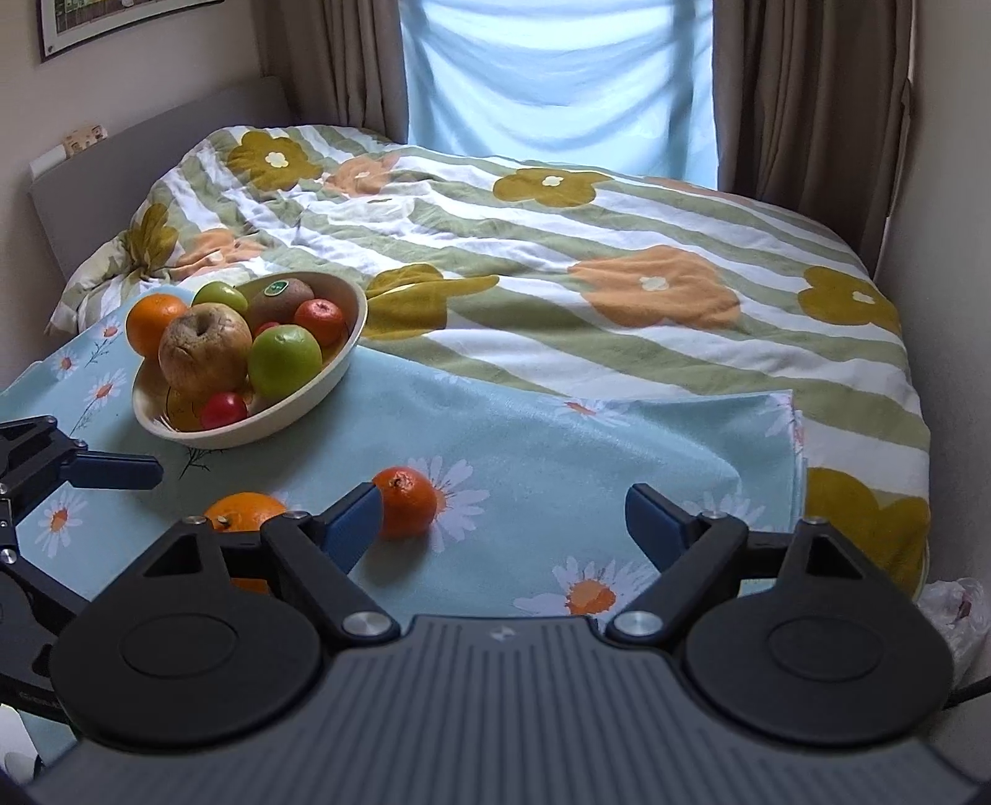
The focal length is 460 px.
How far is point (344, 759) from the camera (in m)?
0.033
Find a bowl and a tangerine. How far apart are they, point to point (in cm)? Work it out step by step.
Bowl: pixel (335, 366), depth ≈ 27.3 cm
Tangerine: pixel (406, 503), depth ≈ 20.9 cm
Difference in the image plane ≈ 8.8 cm
Depth difference = 27.3 - 20.9 = 6.4 cm
Straight-line distance = sqrt(difference in the image plane^2 + depth difference^2) = sqrt(8.8^2 + 6.4^2) = 10.9 cm
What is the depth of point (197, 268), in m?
0.918
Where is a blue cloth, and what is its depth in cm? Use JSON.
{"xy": [558, 459], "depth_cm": 25.6}
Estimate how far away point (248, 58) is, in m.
1.314
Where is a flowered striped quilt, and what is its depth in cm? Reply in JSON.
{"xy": [620, 267], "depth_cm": 75.9}
